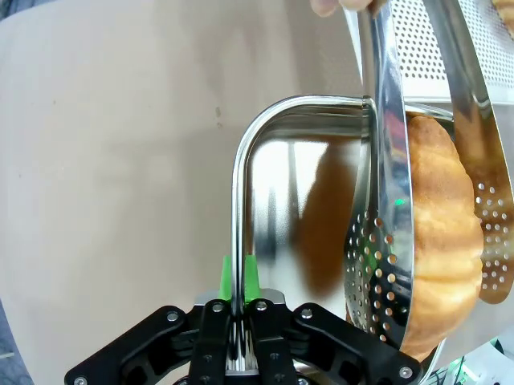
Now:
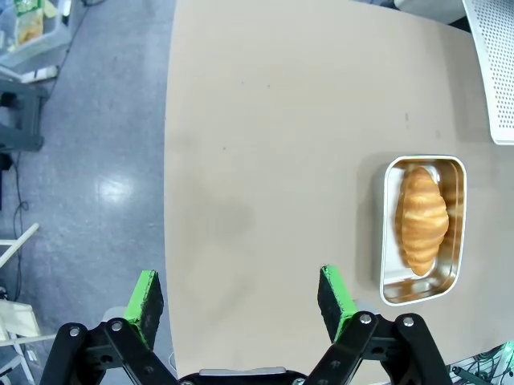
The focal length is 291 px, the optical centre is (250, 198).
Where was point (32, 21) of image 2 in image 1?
out of view
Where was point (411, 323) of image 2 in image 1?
on the gripper
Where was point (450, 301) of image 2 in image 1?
hidden
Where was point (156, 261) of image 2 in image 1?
hidden
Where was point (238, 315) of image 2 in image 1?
[66, 353]
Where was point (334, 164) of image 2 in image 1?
[123, 192]
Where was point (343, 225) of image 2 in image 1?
[144, 263]
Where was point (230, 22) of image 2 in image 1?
[27, 47]
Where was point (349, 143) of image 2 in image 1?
[139, 164]
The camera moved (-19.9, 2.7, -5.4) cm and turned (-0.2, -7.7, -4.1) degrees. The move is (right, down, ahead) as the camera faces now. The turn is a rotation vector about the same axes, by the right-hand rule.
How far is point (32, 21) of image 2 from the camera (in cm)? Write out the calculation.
Match in image 1: out of view, so can't triangulate
Depth by eye ≈ 103.4 cm
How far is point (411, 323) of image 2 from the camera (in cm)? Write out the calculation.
Match in image 1: it moves with the camera, so can't triangulate
Depth by eye ≈ 9.1 cm
